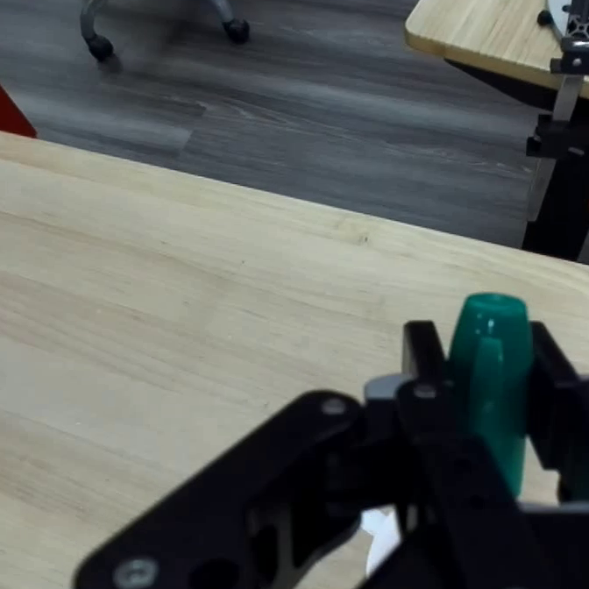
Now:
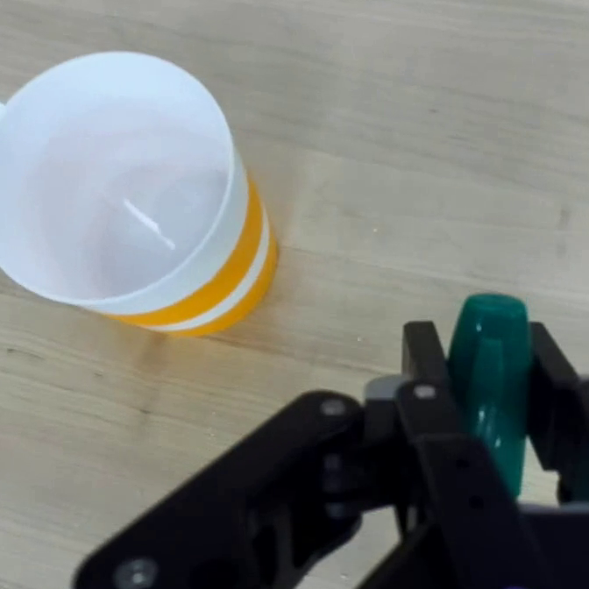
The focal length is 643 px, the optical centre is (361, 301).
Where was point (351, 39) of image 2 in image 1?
hidden
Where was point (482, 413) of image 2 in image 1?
moved
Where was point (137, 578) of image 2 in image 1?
on the gripper
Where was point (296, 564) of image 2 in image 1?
on the gripper
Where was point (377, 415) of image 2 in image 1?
on the gripper
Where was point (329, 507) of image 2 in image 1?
on the gripper
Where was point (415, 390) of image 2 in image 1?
on the gripper
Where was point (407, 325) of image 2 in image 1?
on the gripper
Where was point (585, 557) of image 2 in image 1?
on the gripper
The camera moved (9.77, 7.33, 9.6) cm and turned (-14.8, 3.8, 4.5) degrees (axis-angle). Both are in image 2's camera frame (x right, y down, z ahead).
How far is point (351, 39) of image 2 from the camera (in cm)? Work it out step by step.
Match in image 1: hidden, so can't triangulate
Estimated depth ≈ 27.3 cm
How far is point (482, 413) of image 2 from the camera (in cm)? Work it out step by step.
Match in image 1: it moved, so can't triangulate
Estimated depth ≈ 14.8 cm
